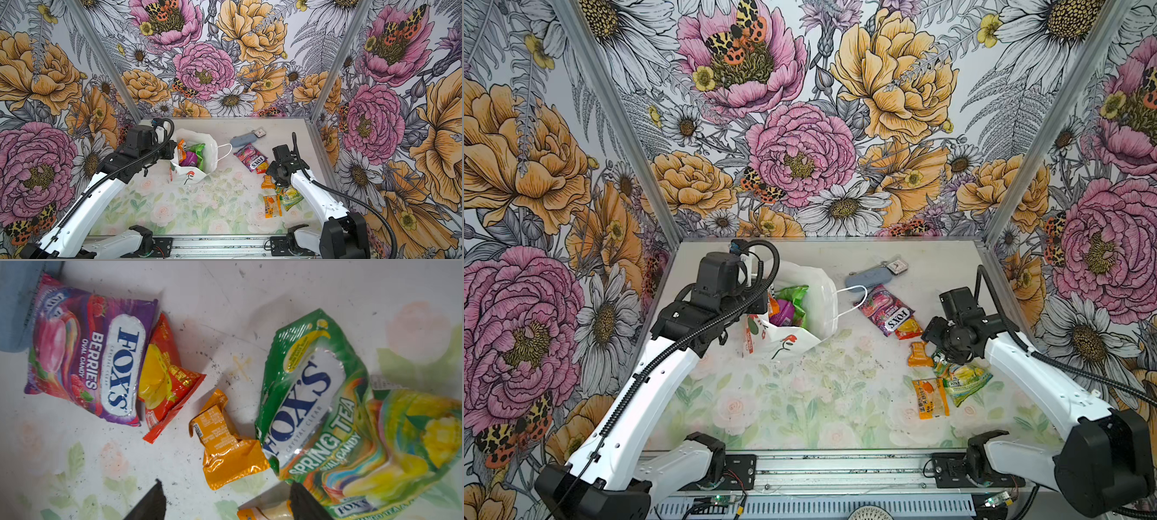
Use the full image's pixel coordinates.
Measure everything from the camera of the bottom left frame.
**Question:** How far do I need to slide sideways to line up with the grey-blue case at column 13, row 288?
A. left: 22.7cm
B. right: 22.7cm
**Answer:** A

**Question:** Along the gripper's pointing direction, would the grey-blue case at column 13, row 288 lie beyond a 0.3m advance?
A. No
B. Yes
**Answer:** A

